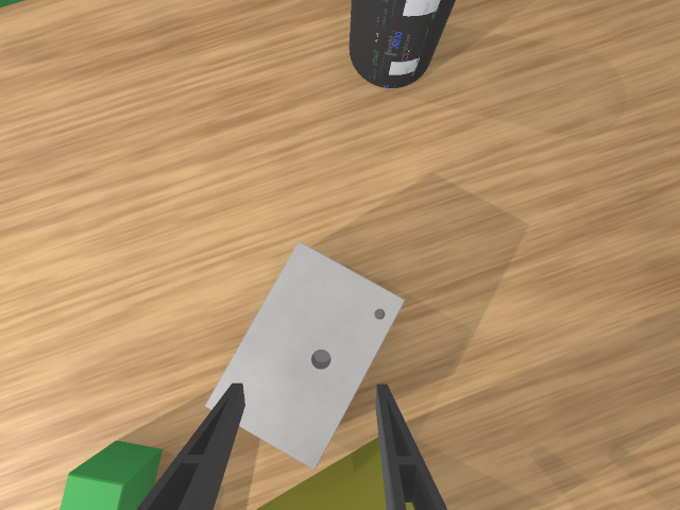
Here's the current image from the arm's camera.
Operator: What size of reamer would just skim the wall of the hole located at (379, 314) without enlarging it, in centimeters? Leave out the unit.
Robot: 0.6
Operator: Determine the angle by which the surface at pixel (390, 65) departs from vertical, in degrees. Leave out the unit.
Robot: 0
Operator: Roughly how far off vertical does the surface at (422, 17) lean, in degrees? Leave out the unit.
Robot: 0
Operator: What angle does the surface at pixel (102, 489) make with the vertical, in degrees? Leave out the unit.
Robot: 90
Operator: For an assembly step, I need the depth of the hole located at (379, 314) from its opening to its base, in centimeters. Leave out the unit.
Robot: 0.9
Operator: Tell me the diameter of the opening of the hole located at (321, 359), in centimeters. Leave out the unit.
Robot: 1.2
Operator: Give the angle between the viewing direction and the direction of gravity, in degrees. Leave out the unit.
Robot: 5
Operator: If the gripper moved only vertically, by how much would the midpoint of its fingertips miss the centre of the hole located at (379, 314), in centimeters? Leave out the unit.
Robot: 4.0
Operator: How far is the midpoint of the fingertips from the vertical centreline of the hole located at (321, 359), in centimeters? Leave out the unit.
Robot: 0.7
